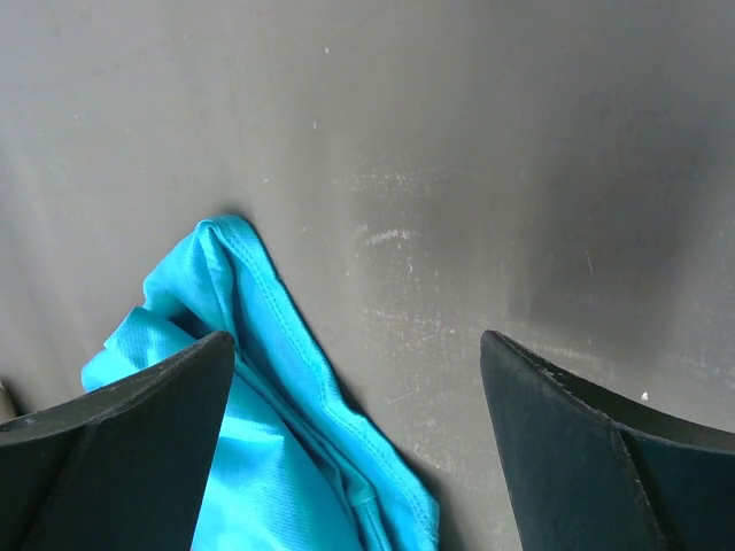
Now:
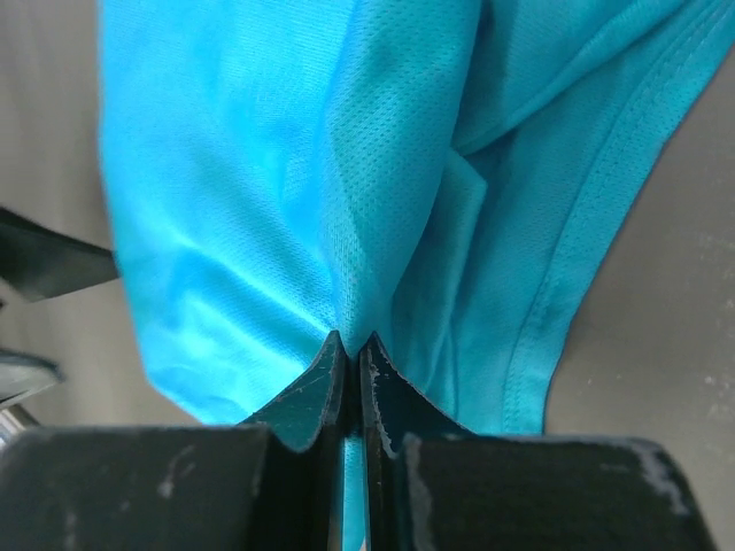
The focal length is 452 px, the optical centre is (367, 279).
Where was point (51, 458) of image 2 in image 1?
on the gripper
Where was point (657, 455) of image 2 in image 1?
on the gripper
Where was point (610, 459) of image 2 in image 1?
on the gripper
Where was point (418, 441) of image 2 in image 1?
on the gripper
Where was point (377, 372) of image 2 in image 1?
on the gripper
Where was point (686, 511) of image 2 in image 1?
on the gripper
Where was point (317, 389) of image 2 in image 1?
on the gripper
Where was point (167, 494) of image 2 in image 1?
on the gripper
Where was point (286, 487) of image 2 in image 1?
on the gripper
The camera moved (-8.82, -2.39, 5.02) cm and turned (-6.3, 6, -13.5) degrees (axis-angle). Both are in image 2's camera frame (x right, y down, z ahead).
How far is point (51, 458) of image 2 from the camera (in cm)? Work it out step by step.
Match in image 1: it moves with the camera, so can't triangulate
Estimated depth ≈ 3.2 cm
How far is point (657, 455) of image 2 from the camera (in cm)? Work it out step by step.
Match in image 1: it moves with the camera, so can't triangulate
Estimated depth ≈ 3.3 cm
